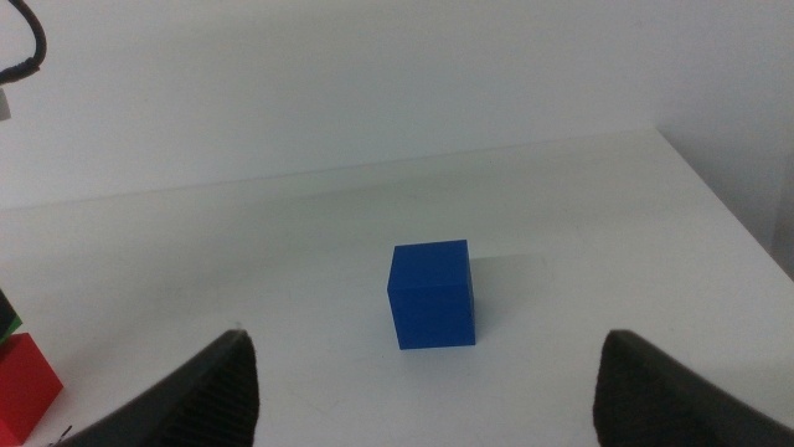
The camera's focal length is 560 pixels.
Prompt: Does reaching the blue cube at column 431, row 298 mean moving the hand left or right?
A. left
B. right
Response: B.

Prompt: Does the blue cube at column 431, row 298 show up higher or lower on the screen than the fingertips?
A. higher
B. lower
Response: A.

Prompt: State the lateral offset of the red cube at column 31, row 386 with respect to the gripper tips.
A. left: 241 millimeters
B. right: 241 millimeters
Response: A.

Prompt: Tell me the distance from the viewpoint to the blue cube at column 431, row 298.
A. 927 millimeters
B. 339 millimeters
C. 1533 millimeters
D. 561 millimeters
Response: B.

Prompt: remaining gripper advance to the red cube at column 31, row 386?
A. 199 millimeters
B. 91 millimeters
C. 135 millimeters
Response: A.

